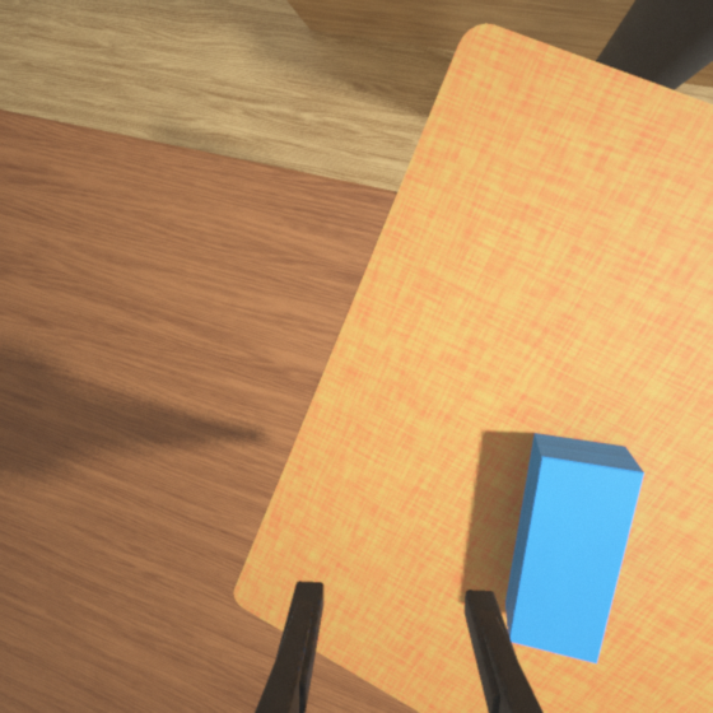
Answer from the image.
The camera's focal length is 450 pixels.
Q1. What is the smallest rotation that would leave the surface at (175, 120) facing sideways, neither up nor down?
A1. 90°

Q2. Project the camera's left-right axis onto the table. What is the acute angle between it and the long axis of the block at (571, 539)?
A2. 87°

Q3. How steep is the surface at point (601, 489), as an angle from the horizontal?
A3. 0°

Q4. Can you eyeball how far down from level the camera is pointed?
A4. 69°

